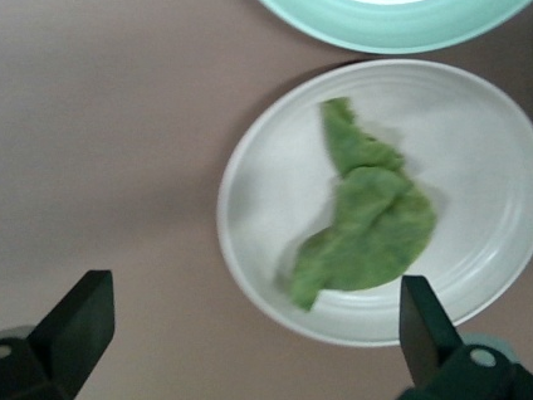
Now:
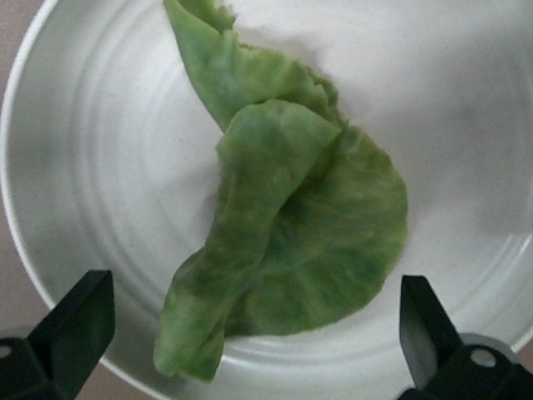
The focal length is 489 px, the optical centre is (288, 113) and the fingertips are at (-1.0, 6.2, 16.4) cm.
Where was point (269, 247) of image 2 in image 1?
[358, 242]
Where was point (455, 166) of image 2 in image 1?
[462, 206]
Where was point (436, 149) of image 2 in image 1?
[453, 195]
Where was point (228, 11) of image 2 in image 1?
[353, 112]
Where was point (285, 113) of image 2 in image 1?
[381, 175]
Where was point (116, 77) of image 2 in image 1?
[284, 139]
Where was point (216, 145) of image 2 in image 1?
[338, 185]
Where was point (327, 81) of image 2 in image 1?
[401, 154]
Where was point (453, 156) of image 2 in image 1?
[461, 200]
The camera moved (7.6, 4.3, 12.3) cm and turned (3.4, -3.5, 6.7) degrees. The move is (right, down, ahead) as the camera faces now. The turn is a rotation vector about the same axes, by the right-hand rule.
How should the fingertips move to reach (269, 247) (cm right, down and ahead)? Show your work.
Match in image 1: (358, 242)
Lens distortion: small
Corrected for the turn = (358, 242) rotated by (-3.4, 3.5, -6.7) degrees = (407, 264)
Disparity in x = 407 - 269 = 138 px
Pixels from centre = 407 - 288 = 119 px
Depth = (focal length * move right - pixels from centre * move ahead) / disparity = (489 * 7.6 - 119 * 12.3) / 138 = (3716.4 - 1463.7) / 138 = 2252.7 / 138 = 16.3 cm
Right of the camera = (x - centre x) * depth / focal length = (269 - 288) * 16.3 / 489 = -0.6 cm
Down from the camera = (y - centre y) * depth / focal length = (247 - 113) * 16.3 / 489 = 4.5 cm
Offset = (right, down, depth) - fingertips = (-0.6, 4.5, 16.3) - (-1.0, 6.2, 16.4) = (0.4, -1.7, -0.1) cm
Between the fingers? maybe
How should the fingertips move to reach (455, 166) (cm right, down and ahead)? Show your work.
Match in image 1: (462, 206)
Lens distortion: small
Corrected for the turn = (462, 206) rotated by (-3.4, 3.5, -6.7) degrees = (511, 215)
Disparity in x = 511 - 455 = 56 px
Pixels from centre = 511 - 288 = 223 px
Depth = (focal length * move right - pixels from centre * move ahead) / disparity = (489 * 7.6 - 223 * 12.3) / 56 = (3716.4 - 2742.9) / 56 = 973.5 / 56 = 17.4 cm
Right of the camera = (x - centre x) * depth / focal length = (455 - 288) * 17.4 / 489 = 5.9 cm
Down from the camera = (y - centre y) * depth / focal length = (166 - 113) * 17.4 / 489 = 1.9 cm
Offset = (right, down, depth) - fingertips = (5.9, 1.9, 17.4) - (-1.0, 6.2, 16.4) = (6.9, -4.3, 1.0) cm
Between the fingers? no
